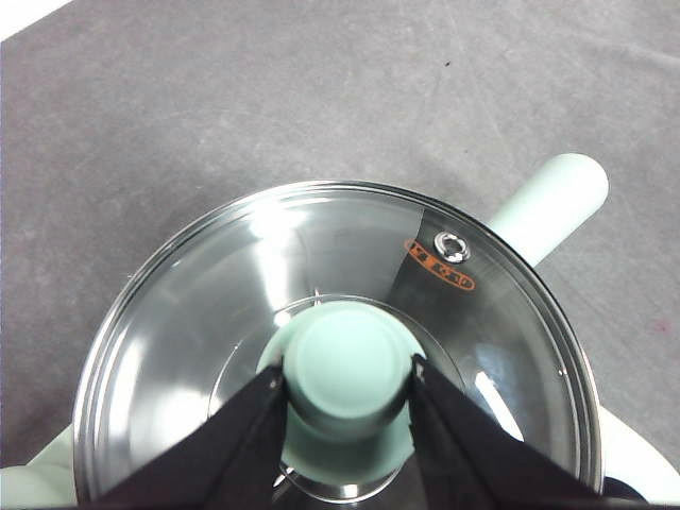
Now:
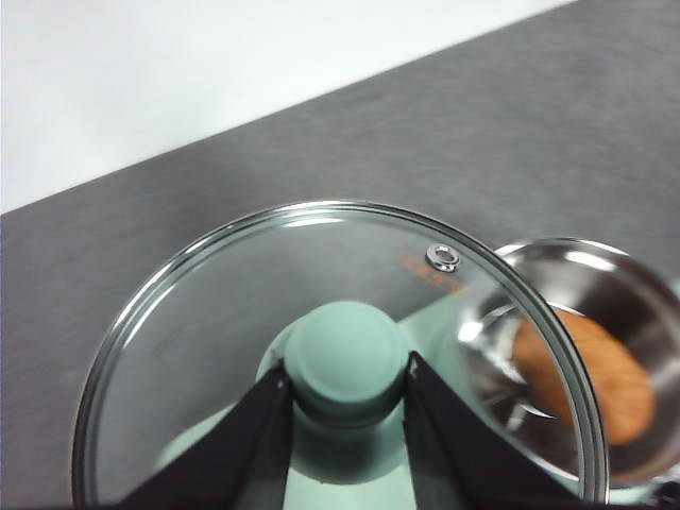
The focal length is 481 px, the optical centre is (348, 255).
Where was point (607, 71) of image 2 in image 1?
out of view
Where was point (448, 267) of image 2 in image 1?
moved
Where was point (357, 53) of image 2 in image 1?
out of view
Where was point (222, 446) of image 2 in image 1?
on the gripper
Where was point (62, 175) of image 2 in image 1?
out of view
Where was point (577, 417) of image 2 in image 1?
moved
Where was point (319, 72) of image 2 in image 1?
out of view
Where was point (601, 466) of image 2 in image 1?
moved
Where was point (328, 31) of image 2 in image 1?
out of view
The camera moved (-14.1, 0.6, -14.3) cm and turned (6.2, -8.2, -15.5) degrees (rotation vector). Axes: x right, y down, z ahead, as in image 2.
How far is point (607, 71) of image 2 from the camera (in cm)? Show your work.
Match in image 1: out of view, so can't triangulate
Estimated depth ≈ 63.5 cm
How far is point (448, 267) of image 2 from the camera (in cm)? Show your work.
Match in image 1: it moved, so can't triangulate
Estimated depth ≈ 17.8 cm
